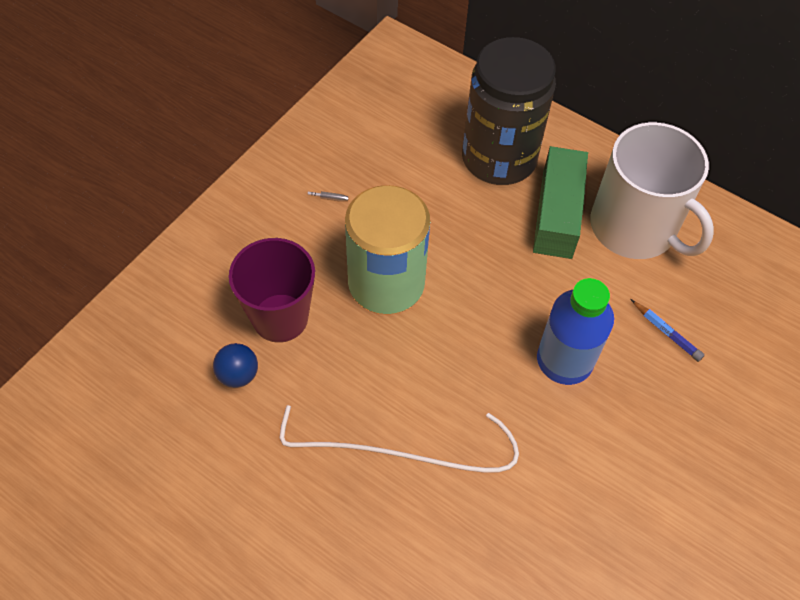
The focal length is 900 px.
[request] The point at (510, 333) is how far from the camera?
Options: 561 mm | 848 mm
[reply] 848 mm
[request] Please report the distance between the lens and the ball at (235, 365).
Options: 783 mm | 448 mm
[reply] 783 mm
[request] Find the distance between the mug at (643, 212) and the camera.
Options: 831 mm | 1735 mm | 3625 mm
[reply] 831 mm
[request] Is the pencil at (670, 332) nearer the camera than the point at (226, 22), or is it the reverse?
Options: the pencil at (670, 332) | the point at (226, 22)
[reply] the pencil at (670, 332)
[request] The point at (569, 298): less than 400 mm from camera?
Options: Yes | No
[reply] No
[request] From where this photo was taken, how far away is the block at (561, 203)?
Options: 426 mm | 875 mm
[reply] 875 mm
